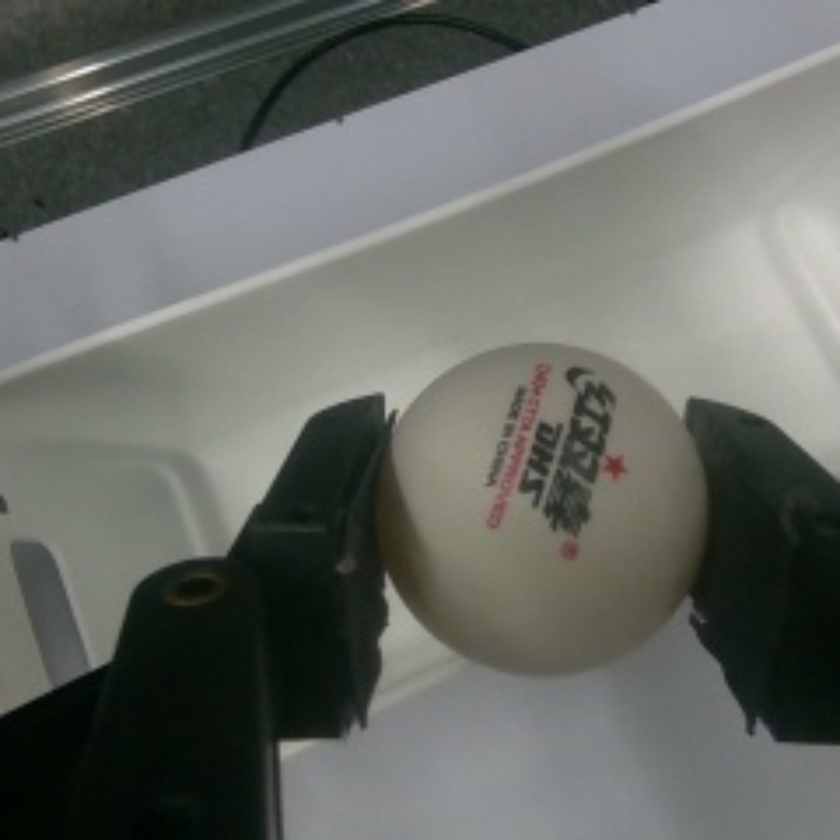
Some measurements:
I want to know how far the white table tennis ball is from the camera. In cm, please. 8.3
Before I do anything, I need to know how wide the white table tennis ball is. In cm, please. 3.8
